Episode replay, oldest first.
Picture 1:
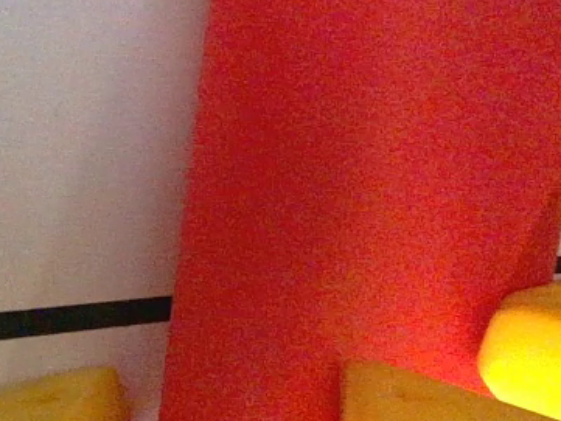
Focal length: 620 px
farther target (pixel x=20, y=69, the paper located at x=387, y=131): paper located at x=387, y=131
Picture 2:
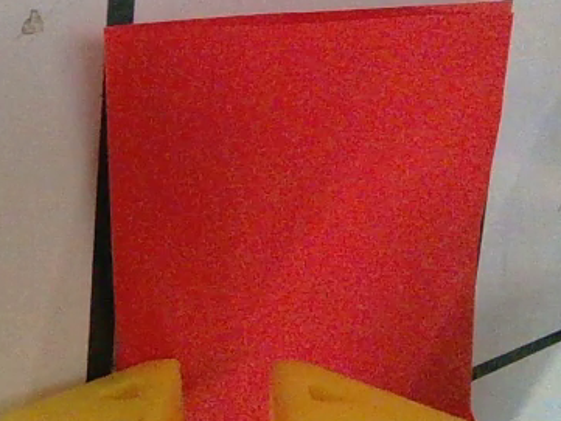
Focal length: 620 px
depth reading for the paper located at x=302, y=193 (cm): 10.1
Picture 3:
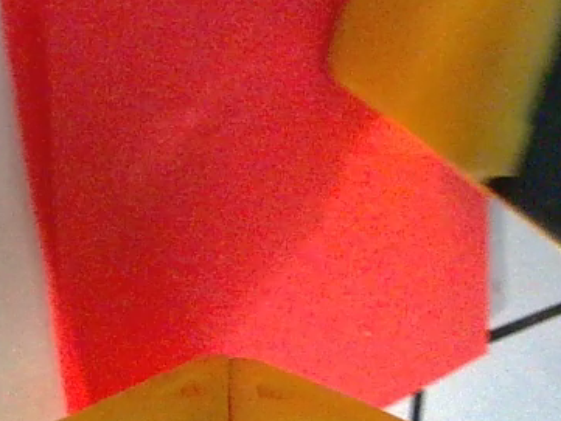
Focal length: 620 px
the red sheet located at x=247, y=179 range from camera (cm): 10.2
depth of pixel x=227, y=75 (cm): 9.5
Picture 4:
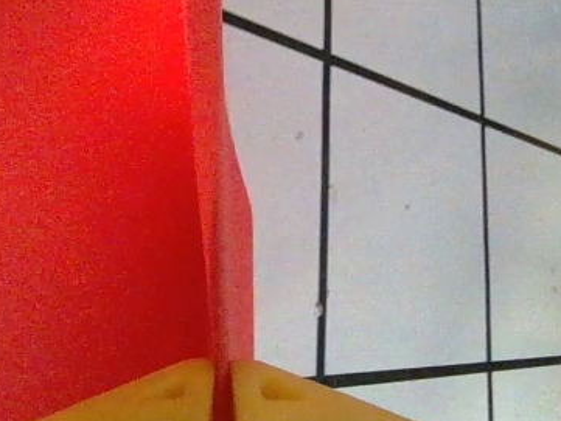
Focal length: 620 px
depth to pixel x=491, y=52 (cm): 27.9
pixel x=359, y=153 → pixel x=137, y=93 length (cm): 8.8
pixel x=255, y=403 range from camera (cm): 7.6
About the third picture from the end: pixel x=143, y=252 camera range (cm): 8.4
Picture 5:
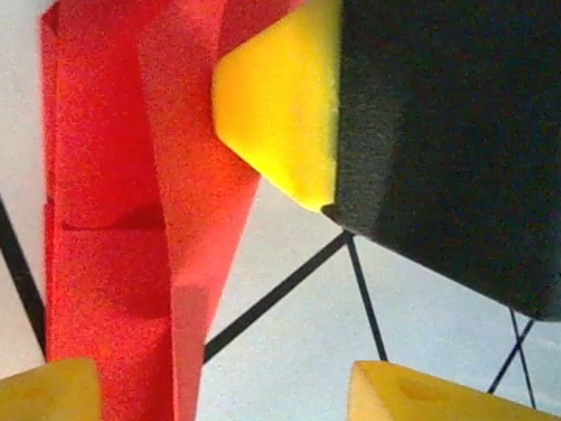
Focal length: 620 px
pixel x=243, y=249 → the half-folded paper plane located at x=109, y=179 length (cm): 4.4
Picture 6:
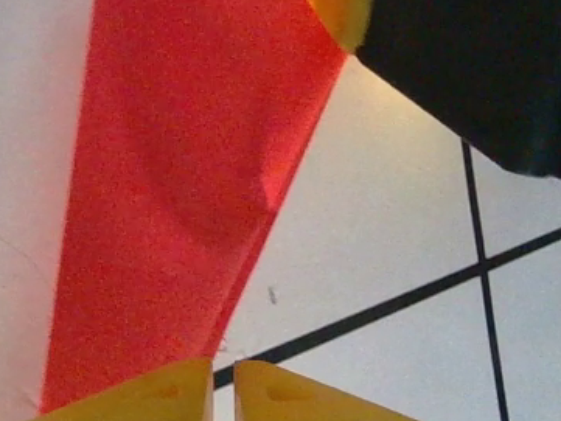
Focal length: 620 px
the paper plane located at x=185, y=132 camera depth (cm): 12.4
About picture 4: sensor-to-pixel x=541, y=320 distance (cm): 29.2
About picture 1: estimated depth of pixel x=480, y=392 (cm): 12.8
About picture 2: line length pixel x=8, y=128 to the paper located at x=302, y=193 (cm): 4.8
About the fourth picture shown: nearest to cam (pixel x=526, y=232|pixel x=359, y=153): pixel x=359, y=153
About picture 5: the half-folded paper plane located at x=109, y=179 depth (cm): 12.5
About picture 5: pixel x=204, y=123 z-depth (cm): 13.5
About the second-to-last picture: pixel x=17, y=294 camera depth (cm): 11.0
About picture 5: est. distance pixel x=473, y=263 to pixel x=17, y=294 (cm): 7.8
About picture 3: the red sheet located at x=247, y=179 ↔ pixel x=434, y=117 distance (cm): 3.2
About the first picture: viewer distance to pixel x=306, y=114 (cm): 9.6
